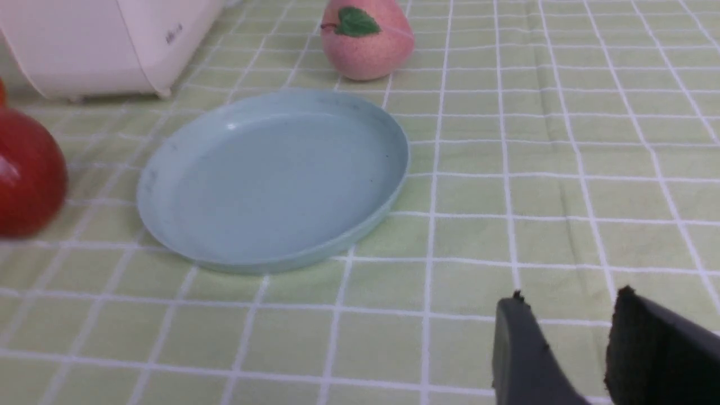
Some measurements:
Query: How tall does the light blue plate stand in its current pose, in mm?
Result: 17
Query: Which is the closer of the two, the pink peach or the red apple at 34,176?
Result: red apple
